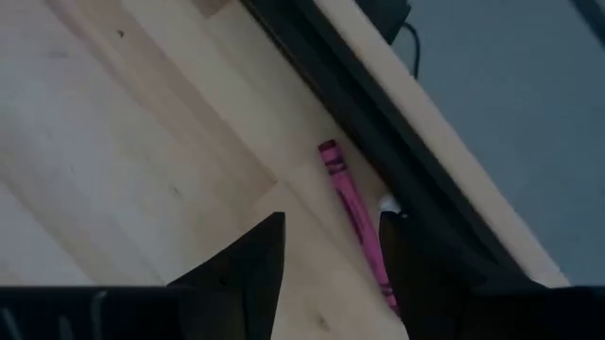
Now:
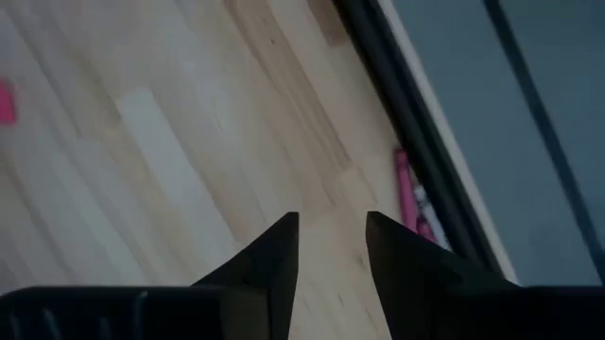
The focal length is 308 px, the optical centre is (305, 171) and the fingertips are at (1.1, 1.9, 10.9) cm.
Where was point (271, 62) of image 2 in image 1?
[126, 62]
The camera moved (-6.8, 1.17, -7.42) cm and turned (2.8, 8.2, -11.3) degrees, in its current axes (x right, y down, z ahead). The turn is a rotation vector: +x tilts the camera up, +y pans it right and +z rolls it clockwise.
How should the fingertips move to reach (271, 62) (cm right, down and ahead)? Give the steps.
Same point in image 1: (126, 62)
Lens distortion: small
Corrected for the turn = (126, 62) rotated by (-2.8, -8.2, 11.3) degrees = (92, 30)
Parallax in x = 92 - 271 = -179 px
Pixels from centre = 92 - 305 = -213 px
Depth = (focal length × move right - pixels from centre × move ahead) / parallax = (308 × (-6.8) - (-213) × (-7.42)) / (-179) = (-2094.4 - 1580.46) / (-179) = -3674.86 / (-179) = 20.5 cm
Right of the camera = (x - centre x) × depth / focal length = (271 - 305) × 20.5 / 308 = -2.3 cm
Down from the camera = (y - centre y) × depth / focal length = (62 - 171) × 20.5 / 308 = -7.3 cm
From the fingertips = (right, down, depth) - fingertips = (-2.3, -7.3, 20.5) - (1.1, 1.9, 10.9) = (-3.4, -9.2, 9.6) cm
Between the fingers? no
